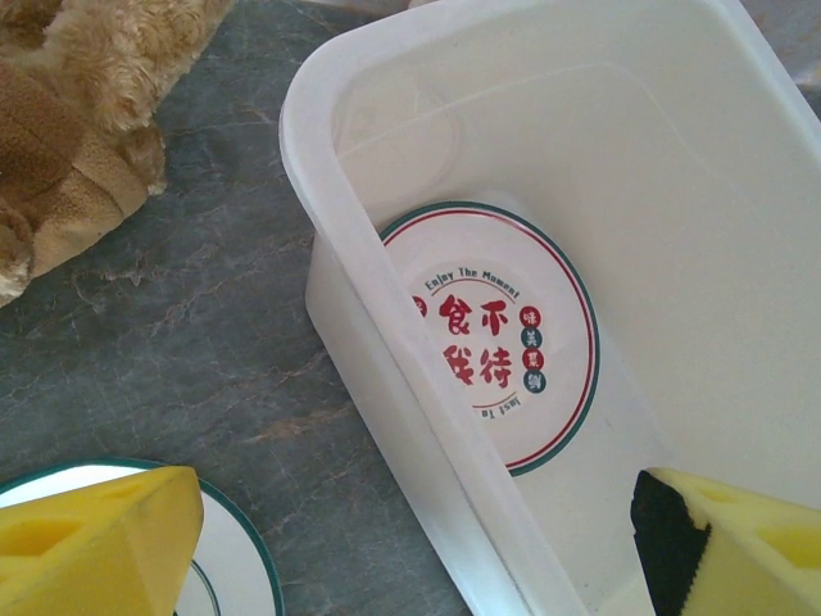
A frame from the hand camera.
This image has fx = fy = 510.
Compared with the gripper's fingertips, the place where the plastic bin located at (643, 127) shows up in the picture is higher.
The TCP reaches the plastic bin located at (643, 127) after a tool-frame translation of 0.132 meters right, 0.041 meters up and 0.235 meters forward.
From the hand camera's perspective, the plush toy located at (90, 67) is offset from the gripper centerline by 0.072 meters up.
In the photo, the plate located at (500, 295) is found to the right of the gripper.
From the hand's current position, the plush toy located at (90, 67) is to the left.
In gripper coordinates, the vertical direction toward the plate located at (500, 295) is down.
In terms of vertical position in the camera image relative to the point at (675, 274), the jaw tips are further down.
